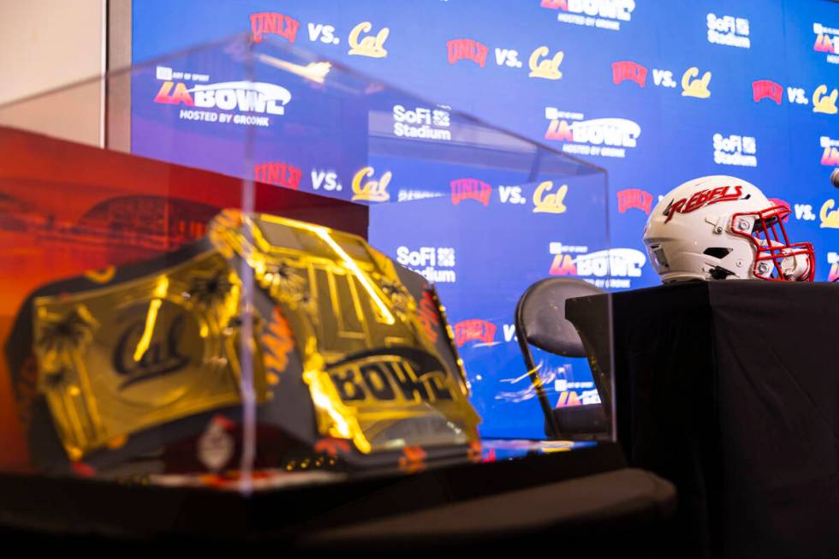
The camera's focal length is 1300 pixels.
Estimate depth: the gold championship belt trophy.
=> 1.26 m.
How far does the gold metal plate at (354, 334) lie from the point of view of this shot?
=> 1.41 m.
Is pixel (149, 153) more in the foreground than the white football helmet? True or false?
=> True.
